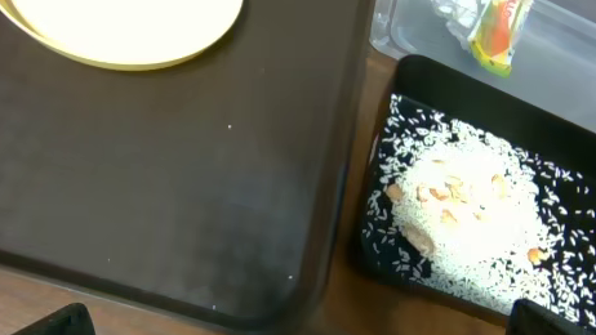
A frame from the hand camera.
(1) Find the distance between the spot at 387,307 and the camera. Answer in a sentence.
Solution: Looking through the camera, the spot at 387,307 is about 28.4 centimetres away.
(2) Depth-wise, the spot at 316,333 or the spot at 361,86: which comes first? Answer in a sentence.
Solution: Comparing the spot at 316,333 with the spot at 361,86, the nearer to the camera is the spot at 316,333.
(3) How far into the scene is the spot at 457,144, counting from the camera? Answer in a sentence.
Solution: The range from the camera to the spot at 457,144 is 36.3 centimetres.
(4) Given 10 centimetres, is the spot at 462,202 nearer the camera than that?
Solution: no
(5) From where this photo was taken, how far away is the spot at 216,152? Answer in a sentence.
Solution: The estimated depth of the spot at 216,152 from the camera is 29.8 centimetres.
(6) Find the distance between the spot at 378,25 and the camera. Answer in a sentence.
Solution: Along the camera's viewing axis, the spot at 378,25 is 39.9 centimetres out.
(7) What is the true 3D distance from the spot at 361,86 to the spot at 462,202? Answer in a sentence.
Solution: The distance separating the spot at 361,86 and the spot at 462,202 is roughly 12.8 centimetres.
